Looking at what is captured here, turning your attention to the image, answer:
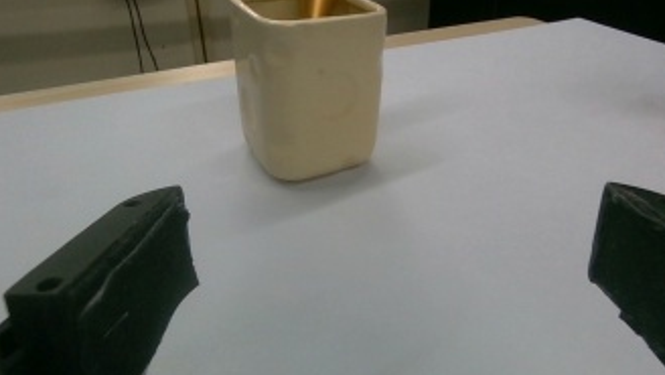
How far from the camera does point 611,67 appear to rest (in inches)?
19.41

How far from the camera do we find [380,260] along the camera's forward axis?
0.24m

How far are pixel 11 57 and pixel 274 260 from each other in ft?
4.46

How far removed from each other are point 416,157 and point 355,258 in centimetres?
11.8

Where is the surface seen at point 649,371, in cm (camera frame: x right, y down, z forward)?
(14.1, 8.2, 19.1)

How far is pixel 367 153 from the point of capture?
31.0 cm

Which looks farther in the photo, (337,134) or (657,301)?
(337,134)

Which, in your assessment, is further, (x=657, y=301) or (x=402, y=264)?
(x=402, y=264)

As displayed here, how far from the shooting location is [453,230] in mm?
266

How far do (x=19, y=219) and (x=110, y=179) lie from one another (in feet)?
0.18

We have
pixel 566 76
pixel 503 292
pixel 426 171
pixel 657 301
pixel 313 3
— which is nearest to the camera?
pixel 657 301

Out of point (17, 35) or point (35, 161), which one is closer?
point (35, 161)

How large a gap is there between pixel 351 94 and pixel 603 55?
424 mm

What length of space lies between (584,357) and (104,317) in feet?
0.68

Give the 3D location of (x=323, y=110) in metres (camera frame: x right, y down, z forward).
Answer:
(-0.005, -0.047, 0.270)

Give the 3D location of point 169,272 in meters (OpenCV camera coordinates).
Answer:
(-0.030, 0.016, 0.083)

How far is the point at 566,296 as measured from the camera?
0.738 ft

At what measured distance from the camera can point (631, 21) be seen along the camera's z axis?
3.511ft

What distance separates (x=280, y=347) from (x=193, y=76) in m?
0.38

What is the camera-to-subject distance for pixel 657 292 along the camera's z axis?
0.07 meters

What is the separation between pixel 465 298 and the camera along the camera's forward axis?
22.4 cm

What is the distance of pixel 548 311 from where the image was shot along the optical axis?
0.22 meters

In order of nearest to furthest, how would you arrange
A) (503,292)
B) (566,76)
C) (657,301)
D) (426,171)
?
(657,301)
(503,292)
(426,171)
(566,76)
